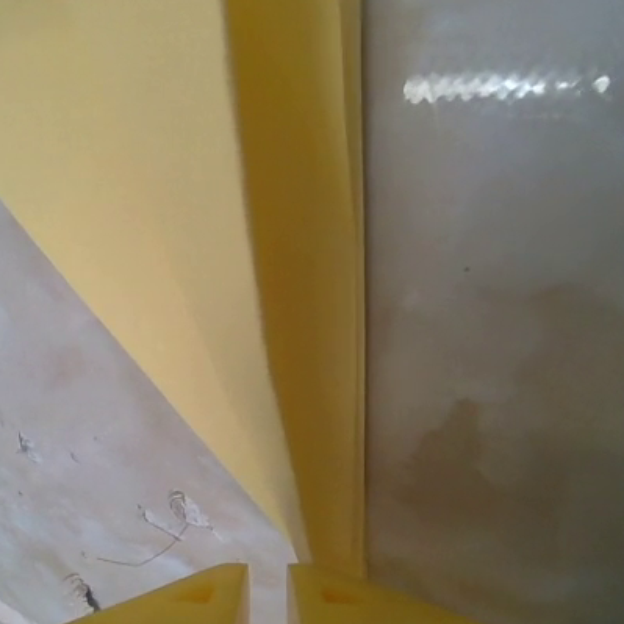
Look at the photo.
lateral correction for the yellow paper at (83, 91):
Left
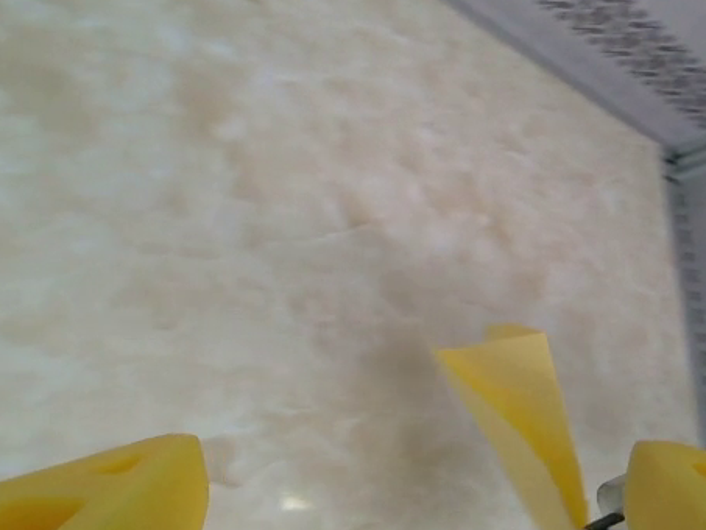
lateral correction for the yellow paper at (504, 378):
Right
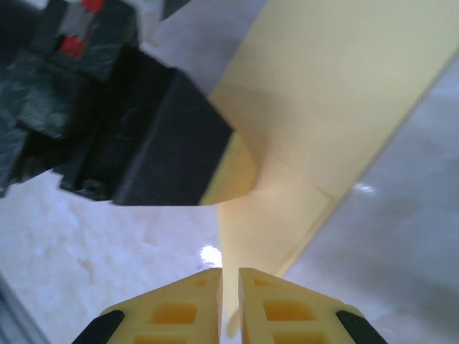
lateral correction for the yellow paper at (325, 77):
Right
